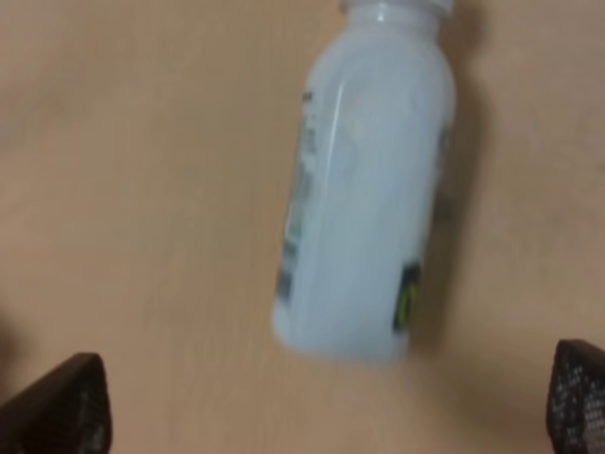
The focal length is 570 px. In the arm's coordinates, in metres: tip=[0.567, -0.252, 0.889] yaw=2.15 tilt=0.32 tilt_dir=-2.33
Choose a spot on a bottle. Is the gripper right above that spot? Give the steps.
Bottle: pixel (379, 99)
Going straight down, the gripper lands at: (331, 294)
Error right in the image ≈ 0.017 m
Error up in the image ≈ 0.070 m
Image right, in the arm's axes = (cos(yaw), sin(yaw)) = (cos(2.15), sin(2.15)) = (-0.547, 0.837)
Image up, in the arm's axes = (-sin(yaw), cos(yaw)) = (-0.837, -0.547)
Move = error right · image right + error up · image up = 0.017 · (-0.547, 0.837) + 0.070 · (-0.837, -0.547) = (-0.068, -0.024) m
New position = tip + move = (0.567, -0.252) + (-0.068, -0.024) = (0.499, -0.276) m
Distance to move = √((-0.068)² + (-0.024)²) = 0.072 m
Lined up (within 0.02 m)? 0.072 ≥ 0.02, so no
